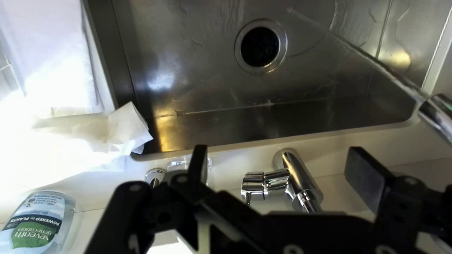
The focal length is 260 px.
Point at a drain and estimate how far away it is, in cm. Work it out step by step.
Position in the image: (261, 41)
Edge pixels: (260, 19), (260, 73)
Span in pixels = 73 - 19 = 54 px
Physical span ≈ 11.4 cm
Distance from the camera = focal length × physical span / span in pixels = 260 × 11.4 / 54 = 54.9 cm
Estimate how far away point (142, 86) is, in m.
0.563
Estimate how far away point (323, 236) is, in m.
0.085
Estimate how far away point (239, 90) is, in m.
0.606
